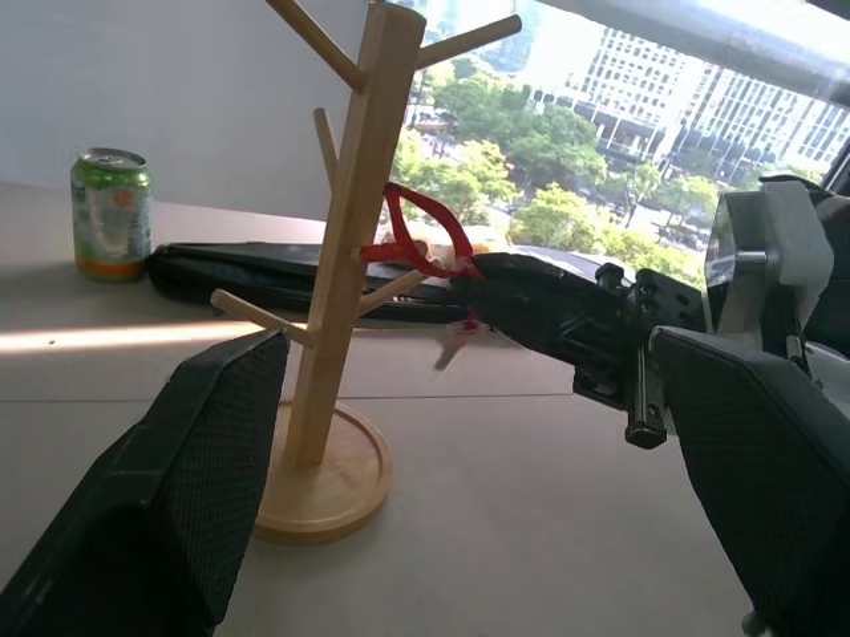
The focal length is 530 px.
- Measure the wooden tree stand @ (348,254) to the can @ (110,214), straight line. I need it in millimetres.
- Roughly 314 mm in a straight line.
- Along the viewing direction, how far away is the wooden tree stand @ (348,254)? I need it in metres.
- About 0.242 m.
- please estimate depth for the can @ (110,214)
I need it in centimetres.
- That's 44.3 cm.
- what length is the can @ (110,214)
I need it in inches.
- Looks like 4.6 in.
